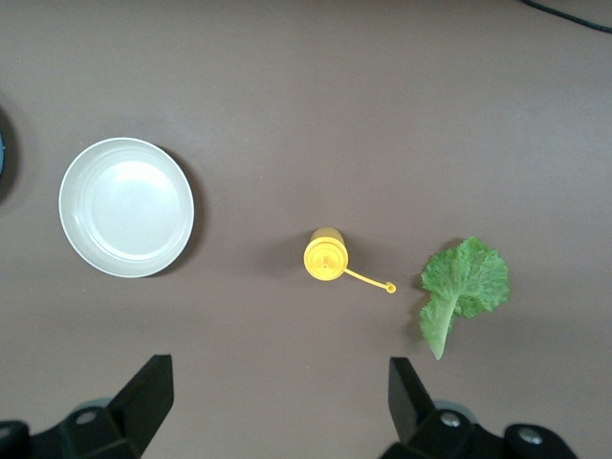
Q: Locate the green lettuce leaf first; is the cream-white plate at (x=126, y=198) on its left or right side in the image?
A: Left.
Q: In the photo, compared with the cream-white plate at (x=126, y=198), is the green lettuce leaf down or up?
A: Down.
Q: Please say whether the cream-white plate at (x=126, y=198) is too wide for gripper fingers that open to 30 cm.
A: No.
